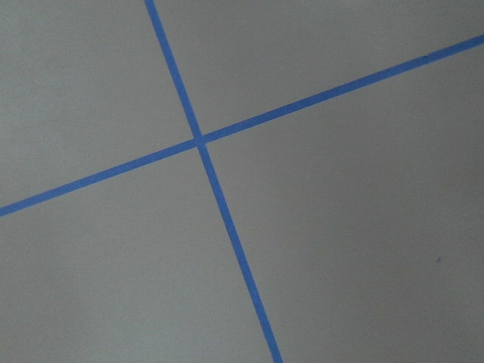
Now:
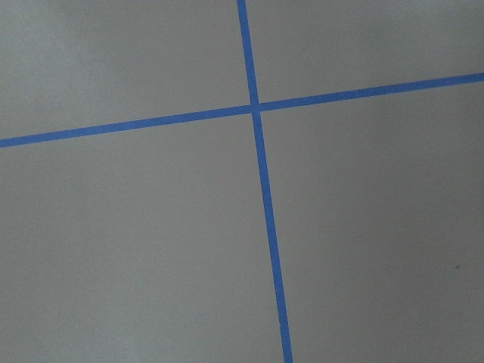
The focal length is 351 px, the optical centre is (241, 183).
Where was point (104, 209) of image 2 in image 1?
[70, 274]
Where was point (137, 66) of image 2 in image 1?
[71, 123]
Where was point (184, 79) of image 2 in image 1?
[121, 127]
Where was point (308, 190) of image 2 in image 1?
[270, 213]
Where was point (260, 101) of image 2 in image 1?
[203, 133]
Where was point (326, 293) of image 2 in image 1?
[310, 314]
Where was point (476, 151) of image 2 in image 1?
[432, 138]
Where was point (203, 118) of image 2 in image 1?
[149, 162]
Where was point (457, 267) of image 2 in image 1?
[437, 260]
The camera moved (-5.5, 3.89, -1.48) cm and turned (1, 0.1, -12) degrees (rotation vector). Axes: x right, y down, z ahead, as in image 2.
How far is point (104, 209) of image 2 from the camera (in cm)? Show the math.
Match in image 1: (70, 274)
Lens distortion: small
Corrected for the turn = (70, 274) rotated by (-1, -0.1, 12) degrees = (53, 243)
Parallax in x = 53 − 104 = -51 px
Pixels from centre = 53 − 241 = -188 px
Depth = (focal length × move right − pixels from centre × move ahead) ÷ parallax = (351 × (-5.5) − (-188) × (-1.48)) ÷ (-51) = (-1930.5 − 278.24) ÷ (-51) = -2208.74 ÷ (-51) = 43.3 cm
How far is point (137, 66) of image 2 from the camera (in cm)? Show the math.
Match in image 1: (71, 123)
Lens distortion: small
Corrected for the turn = (71, 123) rotated by (-1, -0.1, 12) degrees = (86, 95)
Parallax in x = 86 − 137 = -51 px
Pixels from centre = 86 − 241 = -155 px
Depth = (focal length × move right − pixels from centre × move ahead) ÷ parallax = (351 × (-5.5) − (-155) × (-1.48)) ÷ (-51) = (-1930.5 − 229.4) ÷ (-51) = -2159.9 ÷ (-51) = 42.4 cm
